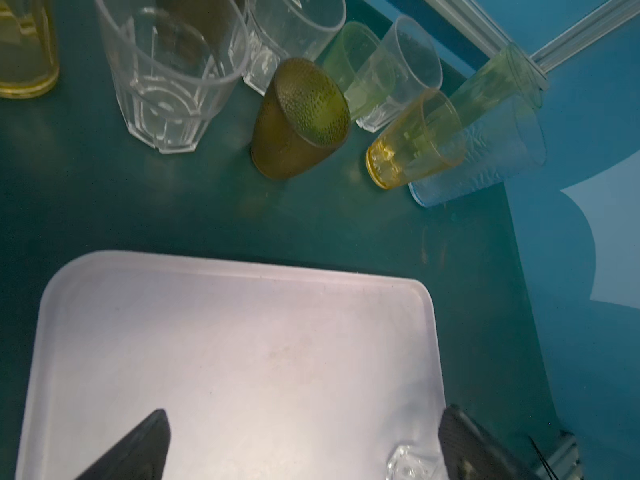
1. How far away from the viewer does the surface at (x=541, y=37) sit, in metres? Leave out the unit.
0.605
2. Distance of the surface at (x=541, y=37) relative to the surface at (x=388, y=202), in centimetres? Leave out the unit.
53.3
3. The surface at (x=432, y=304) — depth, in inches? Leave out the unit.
14.2
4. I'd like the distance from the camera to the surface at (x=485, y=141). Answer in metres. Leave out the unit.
0.332
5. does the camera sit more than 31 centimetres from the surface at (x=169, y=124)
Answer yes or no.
no
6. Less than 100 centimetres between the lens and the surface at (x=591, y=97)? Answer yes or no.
yes
